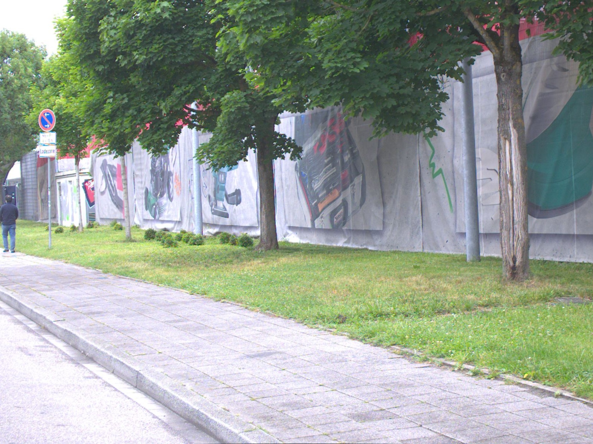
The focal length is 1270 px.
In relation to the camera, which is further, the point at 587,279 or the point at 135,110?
the point at 135,110

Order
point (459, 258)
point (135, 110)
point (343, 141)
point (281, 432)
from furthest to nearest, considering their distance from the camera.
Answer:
point (343, 141) > point (135, 110) > point (459, 258) > point (281, 432)

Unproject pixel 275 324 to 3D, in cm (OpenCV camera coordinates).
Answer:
(-23, 111, 1378)

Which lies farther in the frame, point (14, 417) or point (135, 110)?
point (135, 110)

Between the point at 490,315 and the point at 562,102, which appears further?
the point at 562,102

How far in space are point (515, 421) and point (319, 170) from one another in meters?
20.6

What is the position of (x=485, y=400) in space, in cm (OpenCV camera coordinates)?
(128, 120, 863)

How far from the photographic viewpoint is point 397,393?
9213 mm

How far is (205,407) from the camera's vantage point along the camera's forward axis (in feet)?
29.8

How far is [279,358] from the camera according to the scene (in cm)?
1129

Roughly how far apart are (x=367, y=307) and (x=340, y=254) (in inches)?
375

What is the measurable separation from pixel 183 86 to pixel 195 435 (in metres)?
15.3

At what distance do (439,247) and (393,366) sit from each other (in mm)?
12475

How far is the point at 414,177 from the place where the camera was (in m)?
23.4

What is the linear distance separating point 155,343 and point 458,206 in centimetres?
1018

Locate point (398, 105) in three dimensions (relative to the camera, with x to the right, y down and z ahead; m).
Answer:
(1.25, -1.43, 15.64)

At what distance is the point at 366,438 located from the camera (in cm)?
768

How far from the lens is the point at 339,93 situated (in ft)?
51.0

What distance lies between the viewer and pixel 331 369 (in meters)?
10.3

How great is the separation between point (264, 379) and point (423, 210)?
13330 mm

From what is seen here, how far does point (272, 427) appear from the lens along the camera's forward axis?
8.23 metres

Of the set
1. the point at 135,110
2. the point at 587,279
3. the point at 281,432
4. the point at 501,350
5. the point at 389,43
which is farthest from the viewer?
the point at 135,110

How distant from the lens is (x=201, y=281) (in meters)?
19.5
